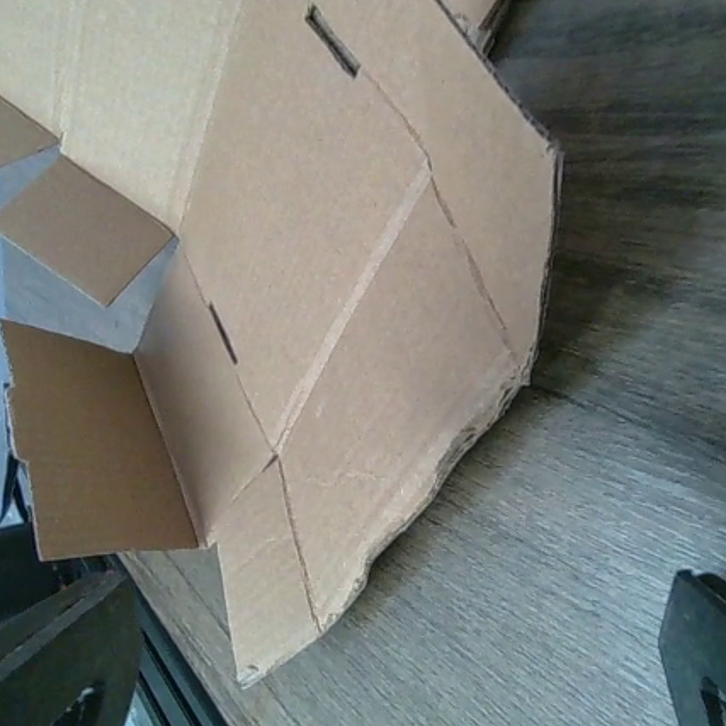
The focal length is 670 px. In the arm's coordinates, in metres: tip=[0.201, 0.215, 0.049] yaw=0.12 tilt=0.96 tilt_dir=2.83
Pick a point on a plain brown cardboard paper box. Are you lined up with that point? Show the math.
Plain brown cardboard paper box: pixel (298, 118)
Spot straight below the gripper: (575, 552)
Offset right in the picture: about -0.090 m
Offset up in the picture: about 0.095 m
Picture right, in the arm's axes = (cos(yaw), sin(yaw)) = (cos(0.12), sin(0.12)) = (0.993, 0.120)
Picture up, in the arm's axes = (-sin(yaw), cos(yaw)) = (-0.120, 0.993)
Move = offset right * picture right + offset up * picture up = -0.090 * (0.993, 0.120) + 0.095 * (-0.120, 0.993) = (-0.101, 0.084) m
Target = tip + move = (0.201, 0.215) + (-0.101, 0.084) = (0.100, 0.299) m
Length of the move = sqrt((-0.101)^2 + 0.084^2) = 0.131 m
Lined up (within 0.02 m)? 0.131 >= 0.02, so no
